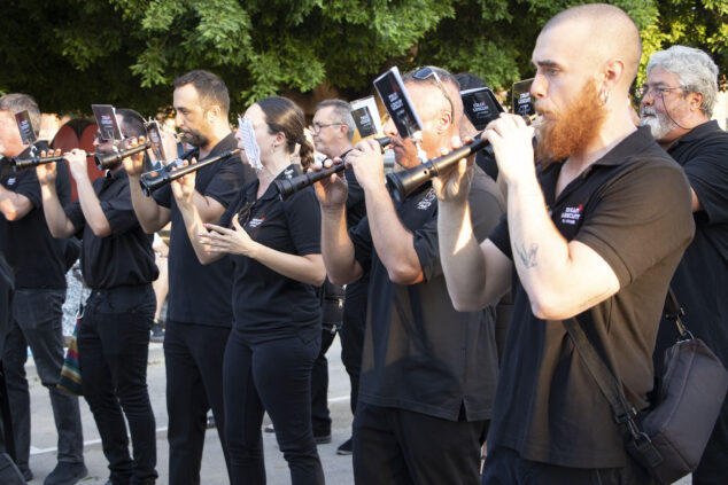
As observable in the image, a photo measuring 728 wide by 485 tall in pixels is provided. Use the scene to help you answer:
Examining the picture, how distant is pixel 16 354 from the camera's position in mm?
5680

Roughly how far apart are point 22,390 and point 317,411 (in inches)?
77.3

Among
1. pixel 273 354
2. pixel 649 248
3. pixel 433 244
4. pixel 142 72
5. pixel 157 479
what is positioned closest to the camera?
pixel 649 248

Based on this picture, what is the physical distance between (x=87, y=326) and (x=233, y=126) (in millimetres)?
9066

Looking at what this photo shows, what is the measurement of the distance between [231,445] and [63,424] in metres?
1.89

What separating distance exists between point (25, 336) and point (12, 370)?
0.75ft

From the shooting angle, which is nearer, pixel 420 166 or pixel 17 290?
pixel 420 166

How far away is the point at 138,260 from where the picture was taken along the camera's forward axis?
5.04 m

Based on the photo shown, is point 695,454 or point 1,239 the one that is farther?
point 1,239

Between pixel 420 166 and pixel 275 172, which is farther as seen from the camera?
pixel 275 172

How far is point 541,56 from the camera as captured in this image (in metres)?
2.31

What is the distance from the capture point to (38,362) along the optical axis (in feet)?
18.4

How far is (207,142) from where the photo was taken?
4867 millimetres

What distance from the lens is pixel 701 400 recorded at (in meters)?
2.26

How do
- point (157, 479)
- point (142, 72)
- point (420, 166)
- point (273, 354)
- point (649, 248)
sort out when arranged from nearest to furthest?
point (649, 248) < point (420, 166) < point (273, 354) < point (157, 479) < point (142, 72)

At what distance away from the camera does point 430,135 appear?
130 inches

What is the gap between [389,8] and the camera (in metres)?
10.4

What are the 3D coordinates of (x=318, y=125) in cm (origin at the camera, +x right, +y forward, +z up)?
(-32, 627, 83)

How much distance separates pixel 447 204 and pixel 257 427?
1.97 m

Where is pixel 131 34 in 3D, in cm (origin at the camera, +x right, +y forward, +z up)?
(-271, 1037, 243)

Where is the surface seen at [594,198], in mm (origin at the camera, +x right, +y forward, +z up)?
(577, 2225, 109)

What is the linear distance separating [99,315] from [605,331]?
3405 mm

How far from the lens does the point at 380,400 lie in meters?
3.13
